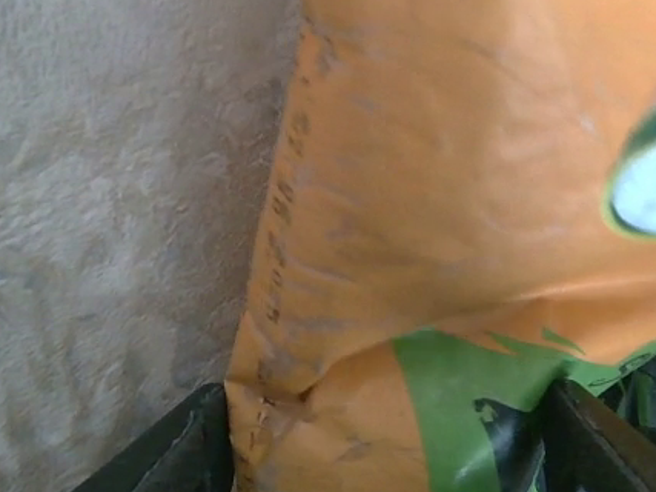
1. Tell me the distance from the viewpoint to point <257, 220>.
9.8 cm.
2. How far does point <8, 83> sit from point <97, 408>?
4.8 cm.
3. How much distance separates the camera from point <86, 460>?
9.5 cm.
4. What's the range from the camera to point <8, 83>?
7.8 cm.
